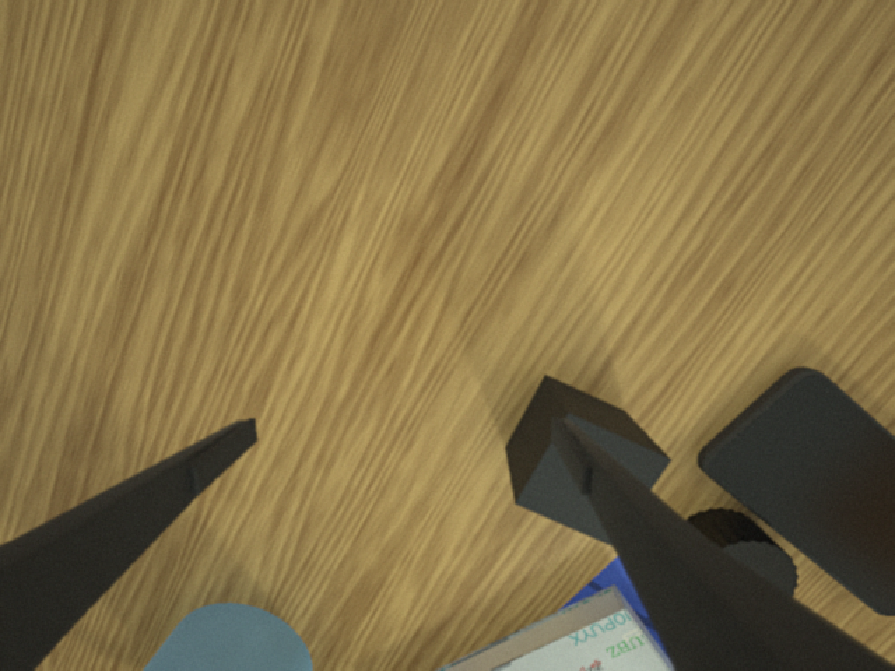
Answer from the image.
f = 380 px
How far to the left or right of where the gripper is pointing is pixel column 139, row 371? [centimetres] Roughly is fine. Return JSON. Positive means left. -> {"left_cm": 14}
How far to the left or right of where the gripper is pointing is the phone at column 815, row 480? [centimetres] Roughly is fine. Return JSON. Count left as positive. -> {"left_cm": -19}
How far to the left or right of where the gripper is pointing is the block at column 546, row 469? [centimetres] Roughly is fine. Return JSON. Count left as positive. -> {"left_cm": -5}
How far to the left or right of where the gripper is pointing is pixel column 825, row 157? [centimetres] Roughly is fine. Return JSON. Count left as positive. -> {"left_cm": -17}
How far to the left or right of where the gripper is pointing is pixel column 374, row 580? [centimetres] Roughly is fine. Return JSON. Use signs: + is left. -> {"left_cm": 3}
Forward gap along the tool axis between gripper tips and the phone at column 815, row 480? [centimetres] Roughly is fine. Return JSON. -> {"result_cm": 5}
